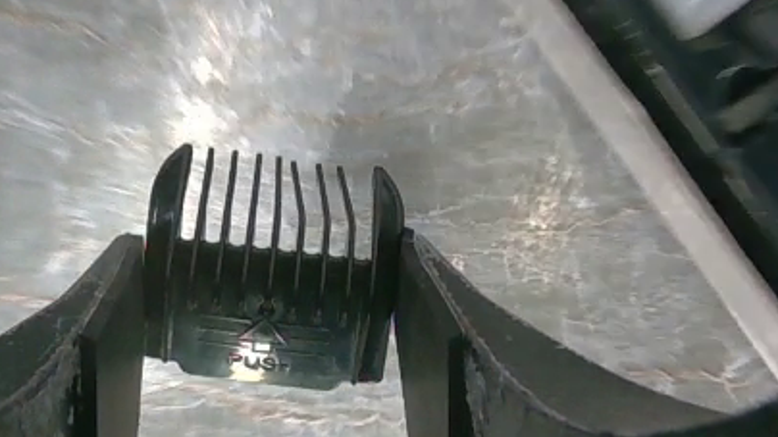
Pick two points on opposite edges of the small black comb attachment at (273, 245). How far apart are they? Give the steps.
Physical span: about 4.2 cm
Endpoints: (257, 380), (283, 164)
Apparent span = sqrt((283 - 257)^2 + (380 - 164)^2) = 218 px
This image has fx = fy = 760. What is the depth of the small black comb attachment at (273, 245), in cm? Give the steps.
Distance from the camera = focal length * physical span / apparent span = 760 * 4.2 / 218 = 14.6 cm
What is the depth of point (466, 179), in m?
0.22
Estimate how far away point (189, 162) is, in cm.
14.6
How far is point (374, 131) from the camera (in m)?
0.23
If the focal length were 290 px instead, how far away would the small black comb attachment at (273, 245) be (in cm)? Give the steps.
Distance from the camera = focal length * physical span / apparent span = 290 * 4.2 / 218 = 5.6 cm
